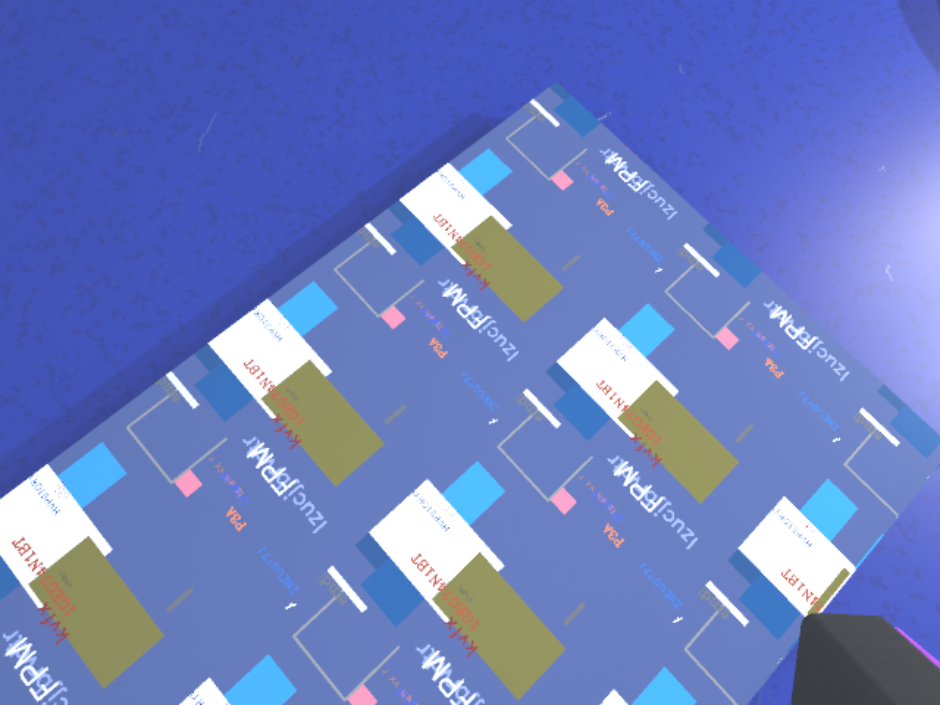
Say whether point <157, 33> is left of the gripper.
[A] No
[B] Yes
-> B
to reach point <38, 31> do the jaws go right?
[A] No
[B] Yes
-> A
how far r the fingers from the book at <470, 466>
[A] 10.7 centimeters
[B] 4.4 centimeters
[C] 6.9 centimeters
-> A
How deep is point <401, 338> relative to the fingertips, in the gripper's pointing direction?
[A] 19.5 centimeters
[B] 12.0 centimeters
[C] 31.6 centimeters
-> B
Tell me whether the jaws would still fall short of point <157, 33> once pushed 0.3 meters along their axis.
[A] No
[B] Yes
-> A
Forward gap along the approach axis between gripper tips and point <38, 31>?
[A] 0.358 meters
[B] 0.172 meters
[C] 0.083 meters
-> B
